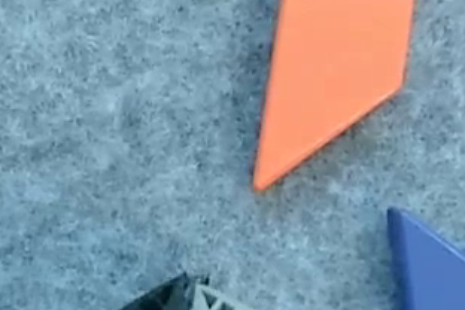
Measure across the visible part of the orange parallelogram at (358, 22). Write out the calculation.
True size ≈ 2.4 cm
Opposite edges: (280, 11), (408, 30)
Size in pixels = √((408 − 280)² + (30 − 11)²) = 129 px
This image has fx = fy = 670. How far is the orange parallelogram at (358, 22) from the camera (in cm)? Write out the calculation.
Distance = focal length × true size / size in pixels = 670 × 2.4 / 129 = 12.5 cm
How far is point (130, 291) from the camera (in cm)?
13.1
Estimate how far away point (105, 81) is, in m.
0.14
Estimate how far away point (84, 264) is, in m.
0.13
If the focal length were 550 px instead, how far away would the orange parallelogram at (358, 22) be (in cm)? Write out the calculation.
Distance = focal length × true size / size in pixels = 550 × 2.4 / 129 = 10.2 cm
